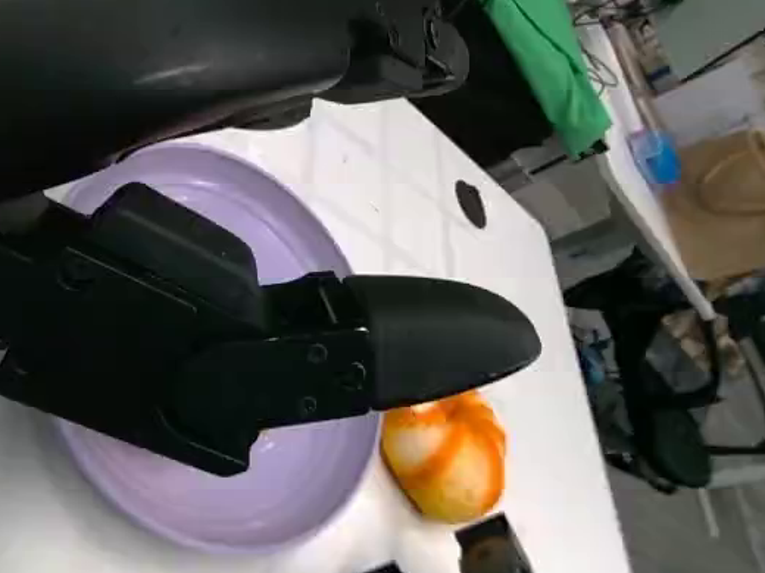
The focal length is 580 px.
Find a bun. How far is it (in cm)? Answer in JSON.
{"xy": [443, 451], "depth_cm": 34.0}
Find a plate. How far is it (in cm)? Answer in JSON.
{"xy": [236, 494], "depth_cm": 26.4}
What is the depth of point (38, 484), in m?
0.21
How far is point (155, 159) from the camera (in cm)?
28.6
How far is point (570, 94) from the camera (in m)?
0.88
